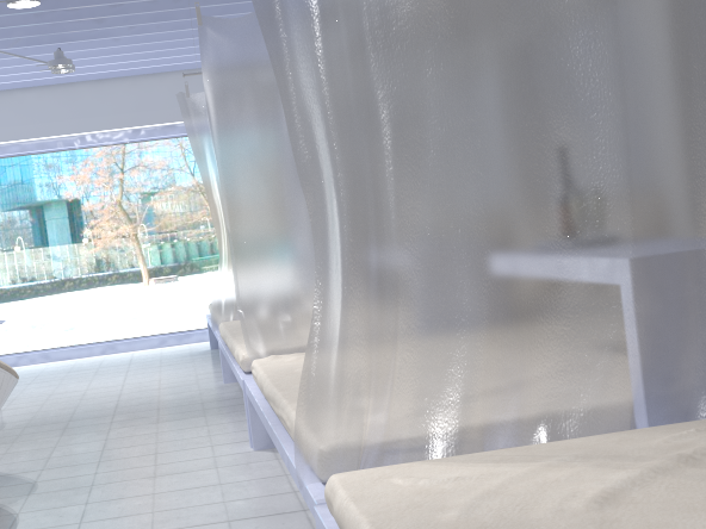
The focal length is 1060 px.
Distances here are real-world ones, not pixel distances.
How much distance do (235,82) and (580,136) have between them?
2329 mm

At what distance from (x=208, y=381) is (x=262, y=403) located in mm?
3076

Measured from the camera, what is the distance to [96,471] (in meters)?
4.39

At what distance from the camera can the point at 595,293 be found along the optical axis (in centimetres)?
244

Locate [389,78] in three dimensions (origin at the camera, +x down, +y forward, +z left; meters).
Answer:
(-0.41, 2.36, -0.08)

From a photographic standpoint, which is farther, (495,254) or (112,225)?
(112,225)

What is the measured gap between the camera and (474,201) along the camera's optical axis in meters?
2.37

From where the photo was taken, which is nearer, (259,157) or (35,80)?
(259,157)

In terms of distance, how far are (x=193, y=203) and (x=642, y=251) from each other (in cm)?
909

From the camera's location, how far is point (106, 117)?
9265 millimetres

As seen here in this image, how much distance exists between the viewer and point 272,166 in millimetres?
4522

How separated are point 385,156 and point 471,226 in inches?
9.7

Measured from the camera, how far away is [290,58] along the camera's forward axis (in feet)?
7.74

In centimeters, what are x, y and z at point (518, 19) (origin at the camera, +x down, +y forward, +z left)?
(-55, 241, -37)

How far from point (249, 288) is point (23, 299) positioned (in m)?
7.04

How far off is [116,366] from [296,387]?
525 centimetres

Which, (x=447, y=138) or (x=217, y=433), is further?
(x=217, y=433)

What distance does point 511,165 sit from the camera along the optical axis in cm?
240

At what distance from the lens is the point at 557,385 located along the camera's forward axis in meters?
2.46

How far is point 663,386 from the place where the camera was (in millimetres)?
2483

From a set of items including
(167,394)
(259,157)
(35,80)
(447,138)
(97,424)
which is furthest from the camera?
(35,80)

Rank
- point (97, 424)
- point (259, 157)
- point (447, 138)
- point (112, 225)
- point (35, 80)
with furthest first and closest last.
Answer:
point (112, 225)
point (35, 80)
point (97, 424)
point (259, 157)
point (447, 138)

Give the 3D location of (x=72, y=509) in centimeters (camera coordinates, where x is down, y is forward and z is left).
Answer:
(89, 377, 102)
